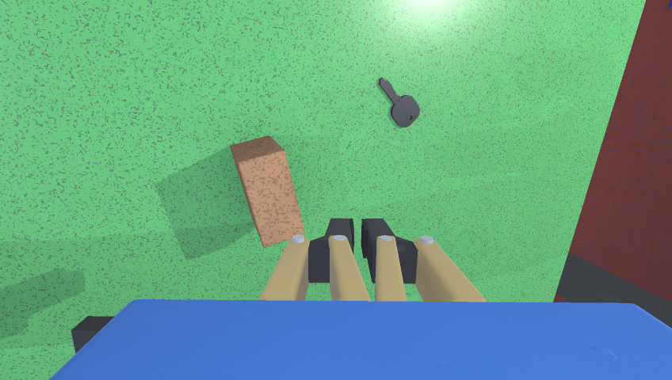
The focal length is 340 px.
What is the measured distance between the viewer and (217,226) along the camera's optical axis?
0.29m

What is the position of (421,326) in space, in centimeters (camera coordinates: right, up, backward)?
(1.5, -2.4, -6.2)

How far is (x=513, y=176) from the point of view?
405 millimetres

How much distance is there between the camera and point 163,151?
0.26m

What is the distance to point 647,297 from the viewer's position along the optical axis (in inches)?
50.74

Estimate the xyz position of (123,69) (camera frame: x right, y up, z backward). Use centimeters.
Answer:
(-14.6, 8.3, -23.6)

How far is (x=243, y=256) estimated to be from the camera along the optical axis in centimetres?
31.2

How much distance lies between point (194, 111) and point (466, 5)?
25.7 centimetres

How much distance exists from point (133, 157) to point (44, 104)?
0.06 metres

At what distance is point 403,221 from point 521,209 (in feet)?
0.56

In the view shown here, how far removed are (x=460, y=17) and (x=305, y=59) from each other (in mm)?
154

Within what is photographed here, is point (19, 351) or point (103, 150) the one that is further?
point (19, 351)

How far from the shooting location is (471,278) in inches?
17.14

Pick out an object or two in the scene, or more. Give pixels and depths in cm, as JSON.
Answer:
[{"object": "box", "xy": [268, 189], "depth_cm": 23.8}, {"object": "key", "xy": [400, 105], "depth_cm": 31.8}]

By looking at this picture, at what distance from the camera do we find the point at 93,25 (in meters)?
0.22

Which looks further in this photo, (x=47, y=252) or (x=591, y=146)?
(x=591, y=146)

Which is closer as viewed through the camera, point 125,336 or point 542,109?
point 125,336

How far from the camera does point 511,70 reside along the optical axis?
1.169ft
